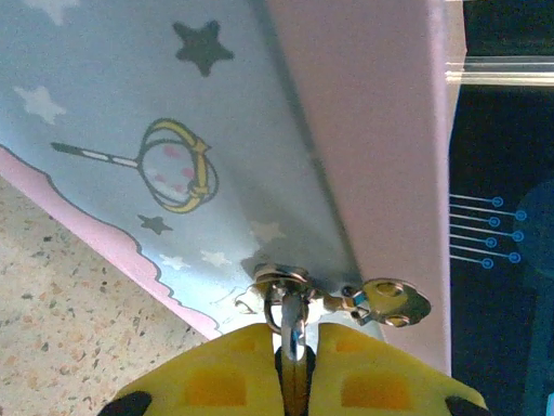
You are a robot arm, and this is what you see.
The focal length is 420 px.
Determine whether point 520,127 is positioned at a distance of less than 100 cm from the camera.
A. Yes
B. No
A

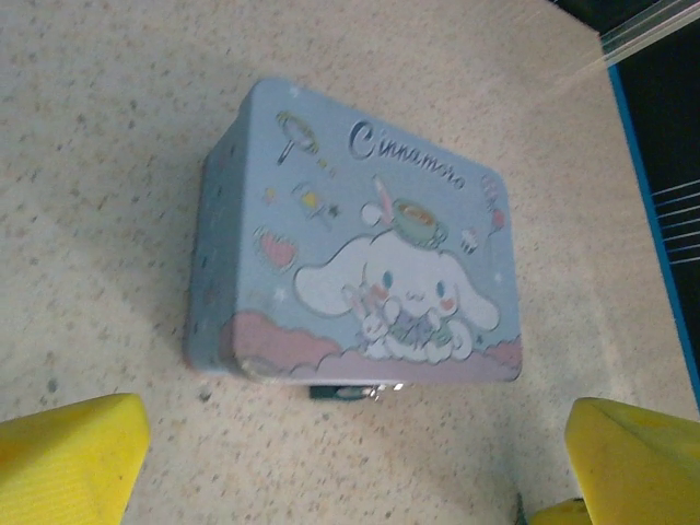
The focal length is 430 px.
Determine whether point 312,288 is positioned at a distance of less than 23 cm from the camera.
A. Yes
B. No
A

